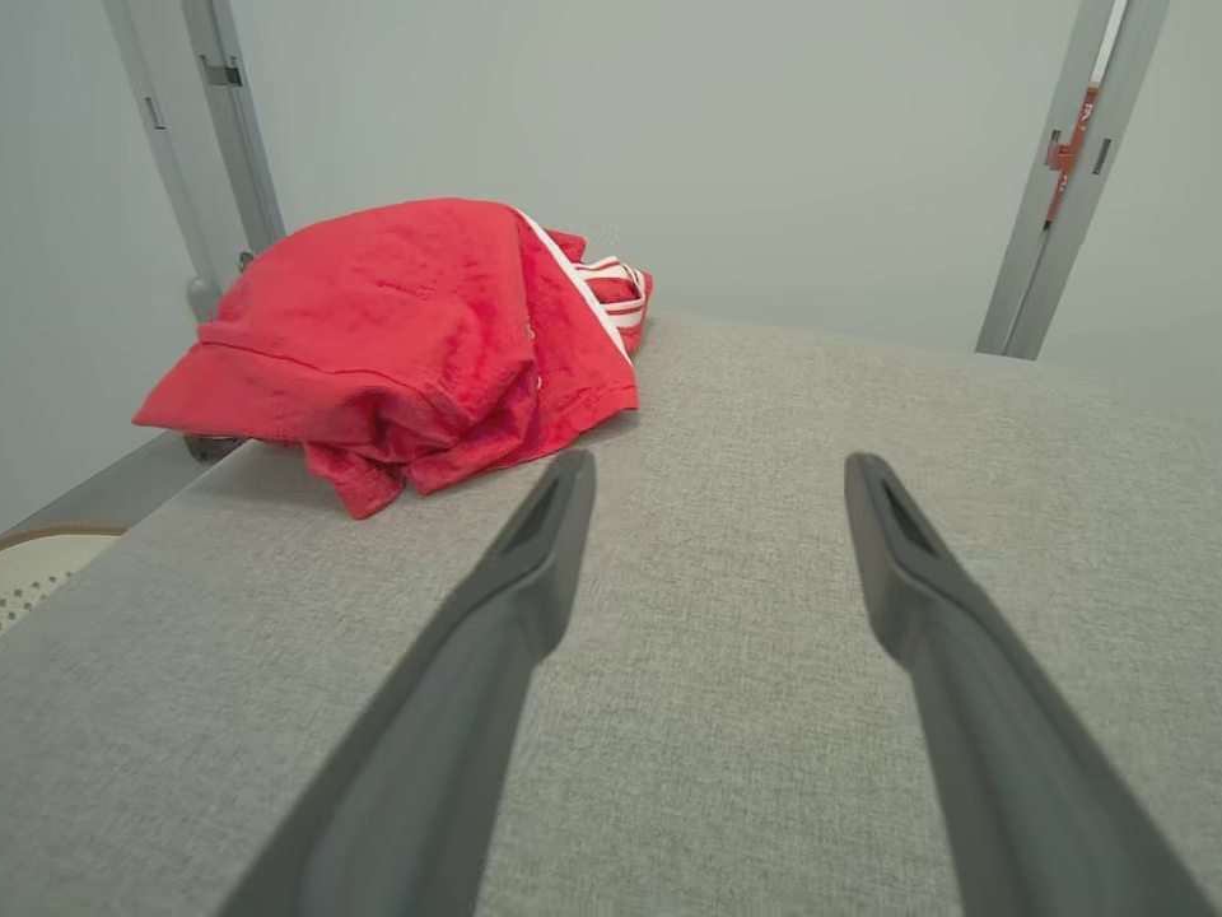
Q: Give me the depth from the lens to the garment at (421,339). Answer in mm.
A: 282
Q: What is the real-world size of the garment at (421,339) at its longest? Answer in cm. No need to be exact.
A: 28
